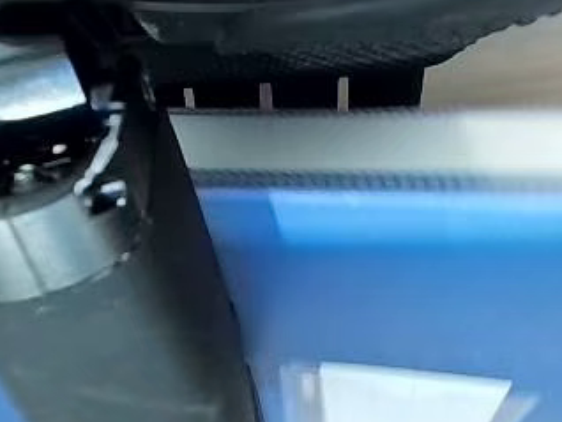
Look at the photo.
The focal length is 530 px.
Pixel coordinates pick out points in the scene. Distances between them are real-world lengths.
Question: How long would a straight line from the spot at pixel (410, 375) to the spot at pixel (504, 293) be? A rough figure will do.
Answer: My estimate is 0.03 metres.

Question: If you stretched a string from the spot at pixel (310, 235) straight to the spot at pixel (516, 311), how long would it be? A rough figure will do.
Answer: About 0.04 metres, straight-line.

Question: Which is closest to the camera between the spot at pixel (340, 163) and the spot at pixel (410, 375)?
Answer: The spot at pixel (340, 163) is closest.

Question: Please report how much more distance separates the camera from the spot at pixel (516, 311) than from the spot at pixel (204, 359). A rough figure will do.
Answer: 0.03 metres farther.

